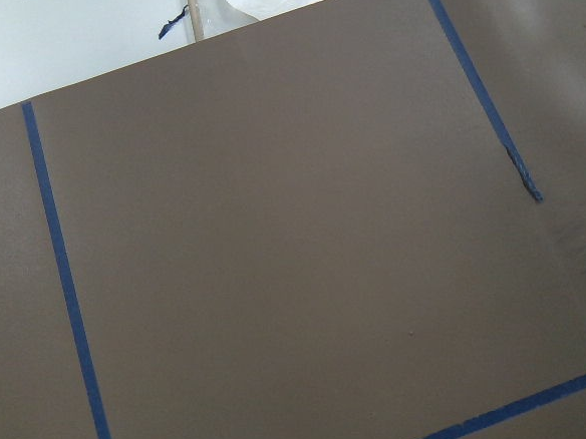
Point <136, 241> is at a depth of 16.1 in.
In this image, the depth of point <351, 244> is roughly 15.7 in.
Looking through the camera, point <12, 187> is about 16.8 in away.
